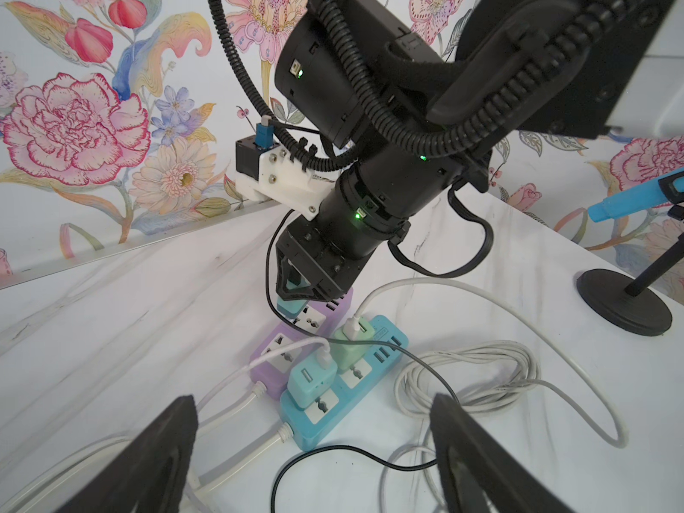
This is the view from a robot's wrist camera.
Question: Is the purple power strip near (x=319, y=317) within a radius of 300 mm around the gripper fingertips? (yes/no)
Answer: Yes.

Question: What up/down adjustment of the end effector, in its own frame, centers it on the teal power strip near (x=314, y=421)? I need it in millimeters.
Answer: Down 162 mm.

Question: Distance the end effector must still advance to draw even with the teal power strip near (x=314, y=421)? I need it in millimeters.
Answer: 107 mm.

